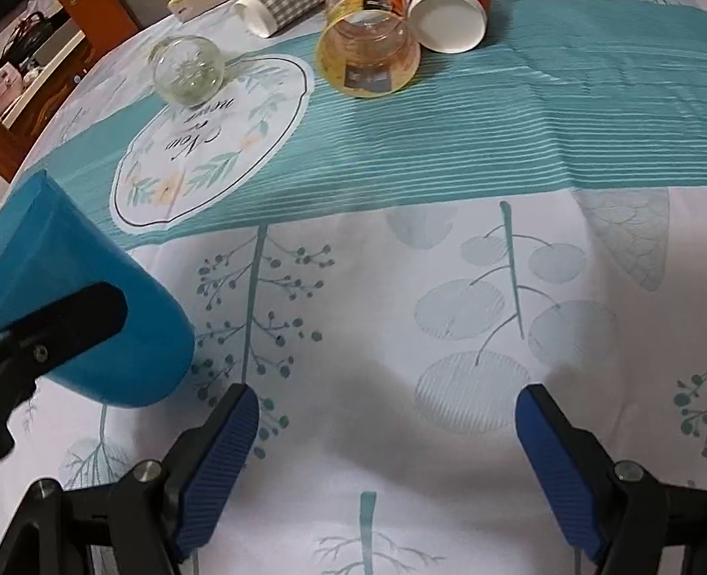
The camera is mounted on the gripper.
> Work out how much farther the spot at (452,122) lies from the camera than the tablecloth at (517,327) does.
about 6.2 cm
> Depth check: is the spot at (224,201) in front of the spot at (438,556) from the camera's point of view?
no
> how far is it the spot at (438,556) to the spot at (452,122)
about 21.4 cm
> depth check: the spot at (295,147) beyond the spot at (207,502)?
yes
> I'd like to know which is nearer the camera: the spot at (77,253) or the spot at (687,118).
the spot at (77,253)
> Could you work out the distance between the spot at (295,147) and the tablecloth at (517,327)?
about 17.5 cm
